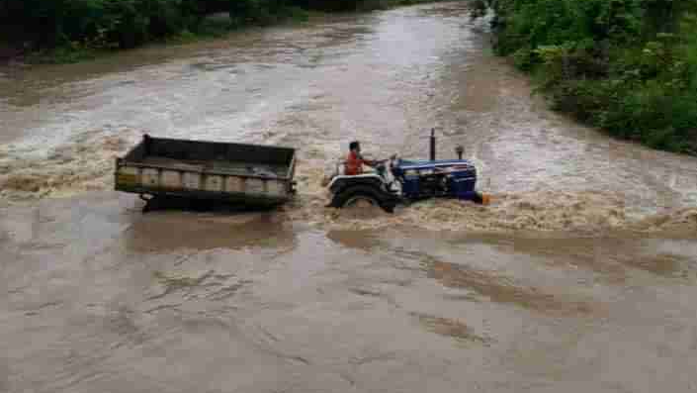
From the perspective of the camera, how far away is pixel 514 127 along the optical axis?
18246 millimetres

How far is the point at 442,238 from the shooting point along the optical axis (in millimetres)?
11755

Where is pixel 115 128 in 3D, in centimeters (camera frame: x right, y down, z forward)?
(-523, -153, 1784)

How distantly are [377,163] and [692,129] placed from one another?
8.14 m

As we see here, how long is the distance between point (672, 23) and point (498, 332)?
16.3 m

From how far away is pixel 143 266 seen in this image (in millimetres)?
10702

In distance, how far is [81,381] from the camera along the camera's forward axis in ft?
25.7

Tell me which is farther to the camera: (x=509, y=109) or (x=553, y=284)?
(x=509, y=109)

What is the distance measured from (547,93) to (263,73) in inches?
346

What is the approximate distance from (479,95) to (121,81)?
33.9ft

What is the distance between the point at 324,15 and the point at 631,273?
3546cm

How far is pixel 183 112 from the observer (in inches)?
773

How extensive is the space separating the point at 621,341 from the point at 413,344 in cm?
229

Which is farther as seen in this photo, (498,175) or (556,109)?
(556,109)

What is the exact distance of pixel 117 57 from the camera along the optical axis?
91.4 feet

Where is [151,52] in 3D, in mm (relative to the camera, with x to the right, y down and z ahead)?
(-7147, -5206, 28972)

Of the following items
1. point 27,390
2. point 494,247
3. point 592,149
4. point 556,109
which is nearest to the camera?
point 27,390

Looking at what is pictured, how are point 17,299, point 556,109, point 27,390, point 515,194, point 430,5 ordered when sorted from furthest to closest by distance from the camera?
point 430,5
point 556,109
point 515,194
point 17,299
point 27,390

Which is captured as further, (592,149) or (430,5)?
(430,5)

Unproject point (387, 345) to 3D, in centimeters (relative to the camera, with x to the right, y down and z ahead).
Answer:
(41, 161, 857)

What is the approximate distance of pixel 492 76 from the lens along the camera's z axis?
24202mm

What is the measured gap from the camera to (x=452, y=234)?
11922 mm

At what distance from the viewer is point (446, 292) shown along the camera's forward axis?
9886 mm
